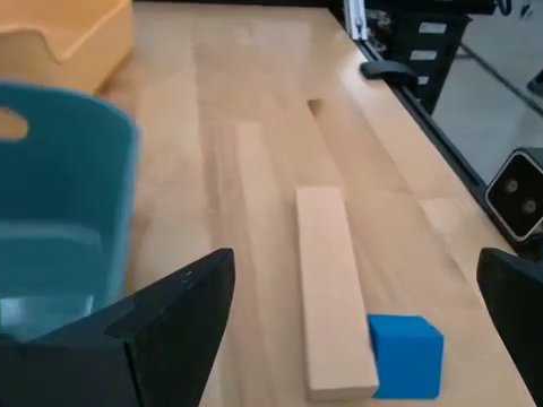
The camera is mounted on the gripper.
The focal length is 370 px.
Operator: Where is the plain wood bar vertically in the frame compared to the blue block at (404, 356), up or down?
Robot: up
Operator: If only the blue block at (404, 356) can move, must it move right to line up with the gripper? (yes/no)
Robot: no
